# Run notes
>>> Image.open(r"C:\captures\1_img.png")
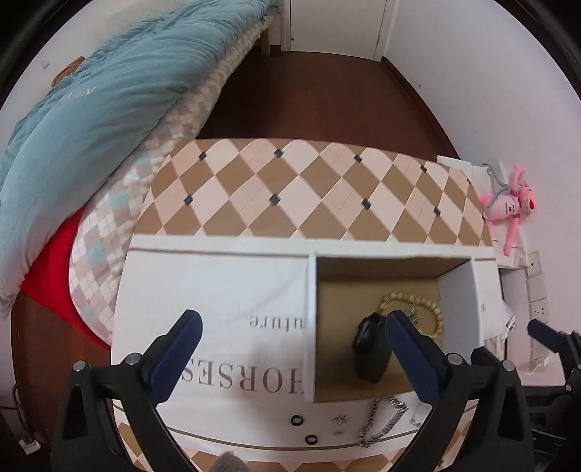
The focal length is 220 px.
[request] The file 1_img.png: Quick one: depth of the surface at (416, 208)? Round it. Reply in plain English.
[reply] 11in, roughly.
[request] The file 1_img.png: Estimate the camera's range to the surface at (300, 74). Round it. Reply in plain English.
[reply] Around 48in.
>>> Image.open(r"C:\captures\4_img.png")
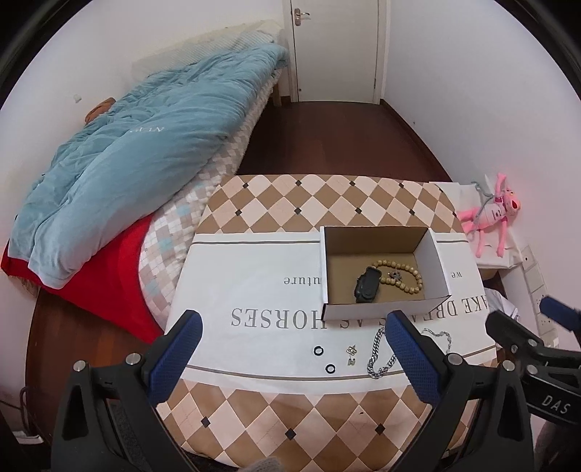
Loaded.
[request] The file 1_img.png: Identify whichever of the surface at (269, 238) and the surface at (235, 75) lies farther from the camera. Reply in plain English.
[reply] It would be the surface at (235, 75).
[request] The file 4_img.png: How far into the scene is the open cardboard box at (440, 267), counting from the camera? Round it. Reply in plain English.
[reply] The depth is 11in.
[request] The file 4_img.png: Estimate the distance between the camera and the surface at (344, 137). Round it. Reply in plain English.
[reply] Its depth is about 57in.
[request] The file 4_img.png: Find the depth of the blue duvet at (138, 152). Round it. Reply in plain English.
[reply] Somewhere near 14in.
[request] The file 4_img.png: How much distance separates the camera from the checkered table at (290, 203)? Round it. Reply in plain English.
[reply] Maybe 18in.
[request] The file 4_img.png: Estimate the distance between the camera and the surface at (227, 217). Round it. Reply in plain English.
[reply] About 17in from the camera.
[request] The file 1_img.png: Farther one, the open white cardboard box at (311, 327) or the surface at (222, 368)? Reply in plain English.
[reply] The surface at (222, 368), I'd say.
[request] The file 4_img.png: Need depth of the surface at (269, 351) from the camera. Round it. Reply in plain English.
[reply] Roughly 11in from the viewpoint.
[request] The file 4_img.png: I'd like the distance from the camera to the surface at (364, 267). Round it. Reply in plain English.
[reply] Around 14in.
